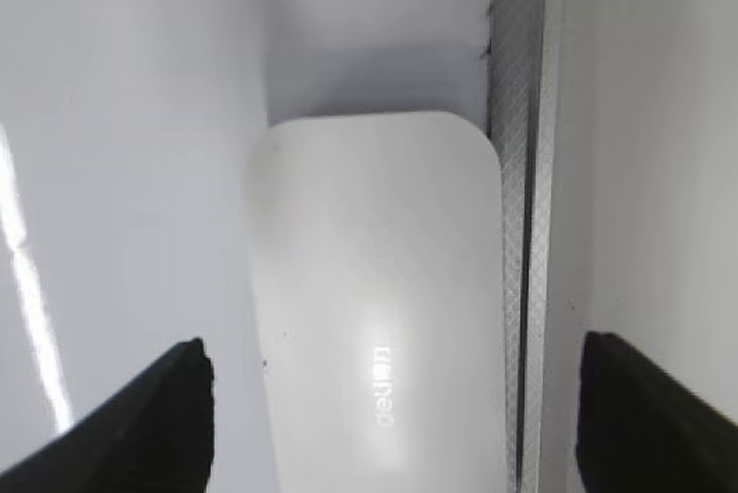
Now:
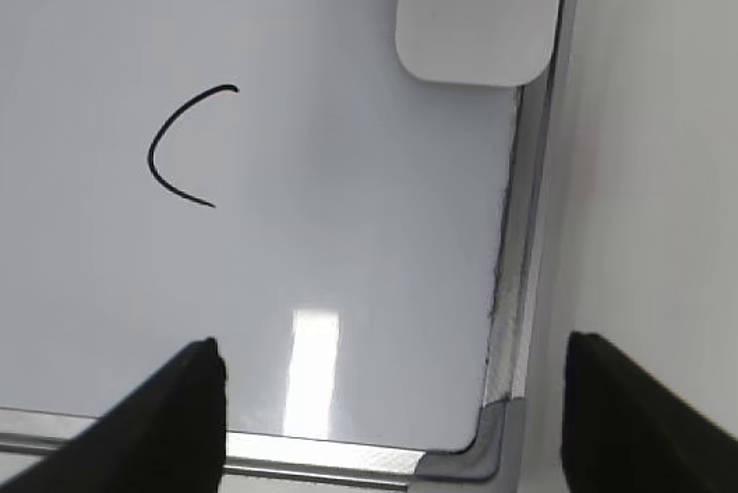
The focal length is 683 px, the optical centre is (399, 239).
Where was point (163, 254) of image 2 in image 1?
out of view
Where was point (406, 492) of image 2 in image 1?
out of view
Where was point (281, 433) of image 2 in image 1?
out of view
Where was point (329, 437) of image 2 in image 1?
out of view
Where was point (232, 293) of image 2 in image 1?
out of view
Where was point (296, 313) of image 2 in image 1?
out of view
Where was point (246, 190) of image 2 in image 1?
out of view
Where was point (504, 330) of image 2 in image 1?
out of view
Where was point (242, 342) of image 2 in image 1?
out of view
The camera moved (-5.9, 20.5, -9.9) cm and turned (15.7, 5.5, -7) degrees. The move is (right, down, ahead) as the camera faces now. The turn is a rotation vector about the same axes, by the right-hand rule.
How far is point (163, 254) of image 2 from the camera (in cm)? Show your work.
In image 1: out of view, so can't triangulate
Depth by eye ≈ 29.2 cm
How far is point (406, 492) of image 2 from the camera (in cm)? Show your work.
In image 1: out of view, so can't triangulate
Depth by eye ≈ 29.2 cm
